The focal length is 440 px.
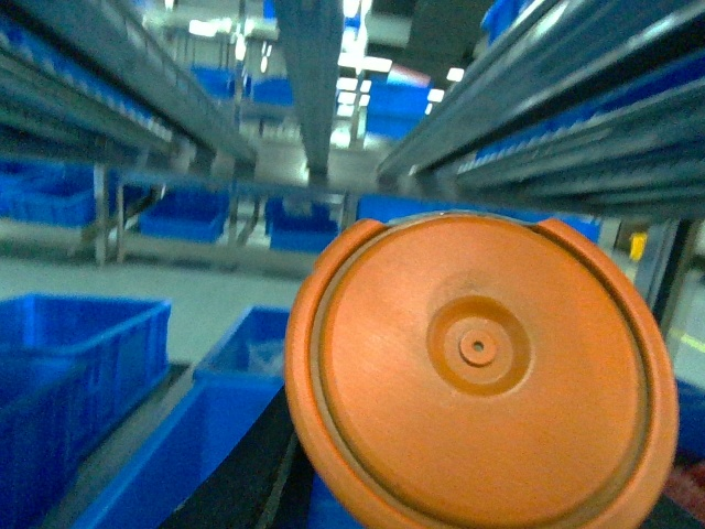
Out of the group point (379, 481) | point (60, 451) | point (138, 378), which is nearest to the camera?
point (379, 481)

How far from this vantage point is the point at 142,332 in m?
0.829

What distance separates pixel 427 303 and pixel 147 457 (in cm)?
38.9

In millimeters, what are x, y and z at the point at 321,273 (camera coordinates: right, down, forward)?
(-6, 0, 67)

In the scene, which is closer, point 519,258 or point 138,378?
point 519,258

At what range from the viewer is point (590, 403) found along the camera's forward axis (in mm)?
63

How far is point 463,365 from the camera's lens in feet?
0.210

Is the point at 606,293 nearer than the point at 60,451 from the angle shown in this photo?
Yes

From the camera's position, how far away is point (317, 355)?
0.065m

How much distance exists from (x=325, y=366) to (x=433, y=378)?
0.052 feet

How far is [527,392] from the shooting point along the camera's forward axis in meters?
0.064

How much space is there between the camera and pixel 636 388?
63 millimetres

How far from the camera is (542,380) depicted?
0.210 ft

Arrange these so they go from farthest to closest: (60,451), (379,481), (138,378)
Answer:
1. (138,378)
2. (60,451)
3. (379,481)

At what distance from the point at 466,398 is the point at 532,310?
0.053ft

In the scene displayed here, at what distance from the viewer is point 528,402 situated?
6.4 cm

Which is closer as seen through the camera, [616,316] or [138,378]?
[616,316]

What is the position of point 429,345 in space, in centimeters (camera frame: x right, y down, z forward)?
(1.0, 1.0, 6.5)

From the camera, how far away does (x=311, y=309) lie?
2.59 inches

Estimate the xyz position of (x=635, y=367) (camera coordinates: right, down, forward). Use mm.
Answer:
(39, 13, 63)
